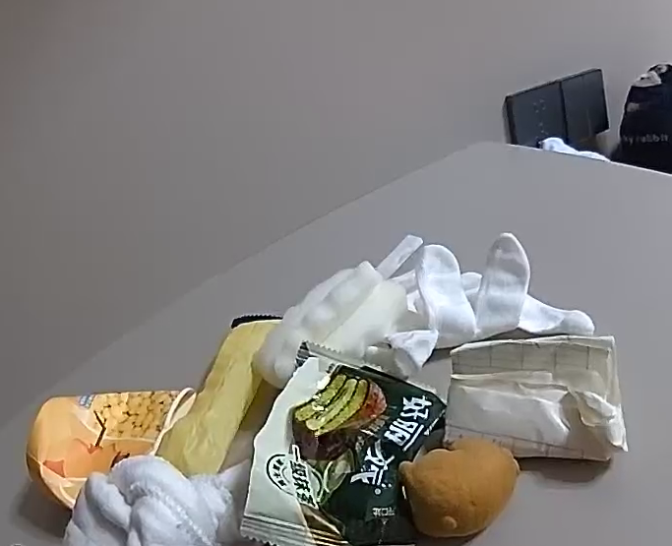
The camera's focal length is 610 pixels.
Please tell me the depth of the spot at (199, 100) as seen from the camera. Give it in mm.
approximately 463 millimetres
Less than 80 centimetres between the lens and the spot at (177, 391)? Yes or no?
yes
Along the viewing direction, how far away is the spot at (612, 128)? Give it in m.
approximately 0.726 metres
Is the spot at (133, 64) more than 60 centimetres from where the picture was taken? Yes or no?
no
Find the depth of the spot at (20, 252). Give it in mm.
approximately 410 millimetres
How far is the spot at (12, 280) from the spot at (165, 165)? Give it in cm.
approximately 14.4 centimetres
